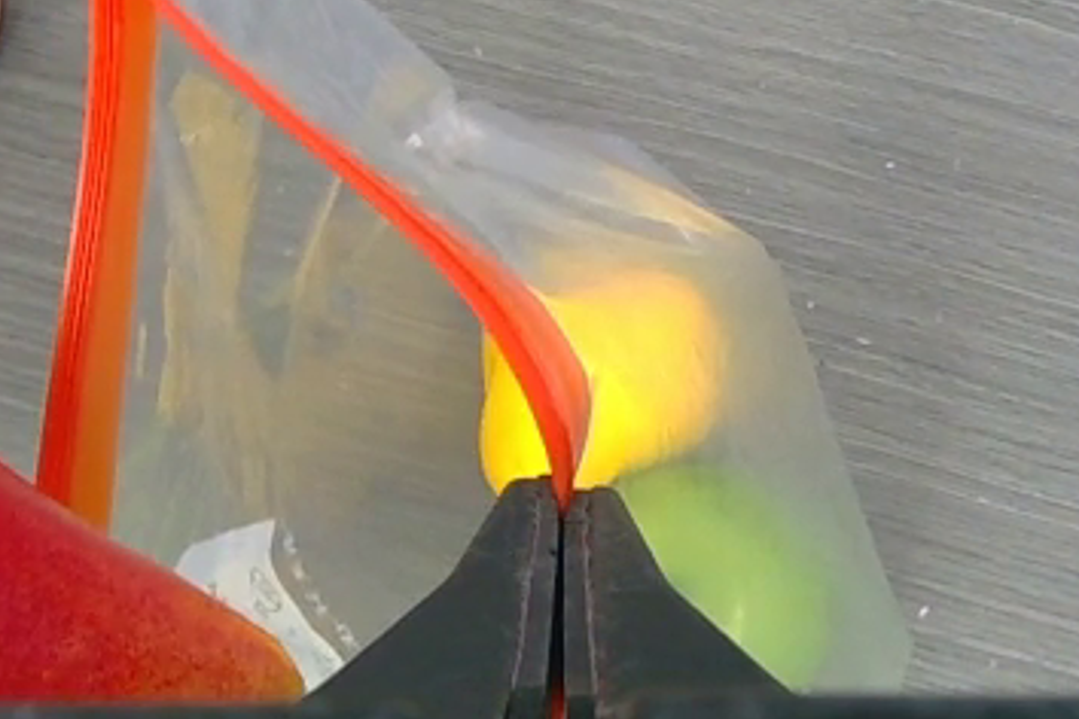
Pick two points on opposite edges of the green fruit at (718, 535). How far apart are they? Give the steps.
True span ~ 8.1 cm
Edge pixels: (652, 469), (826, 643)
Span in the image = sqrt((826 - 652)**2 + (643 - 469)**2) = 246 px
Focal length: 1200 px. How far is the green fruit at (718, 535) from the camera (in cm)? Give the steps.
Distance = focal length * true span / span in the image = 1200 * 8.1 / 246 = 39.5 cm
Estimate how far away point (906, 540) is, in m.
0.39
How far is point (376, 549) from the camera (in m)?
0.40
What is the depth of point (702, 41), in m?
0.43
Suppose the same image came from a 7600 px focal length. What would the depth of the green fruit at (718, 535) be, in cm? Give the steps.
Distance = focal length * true span / span in the image = 7600 * 8.1 / 246 = 250.2 cm
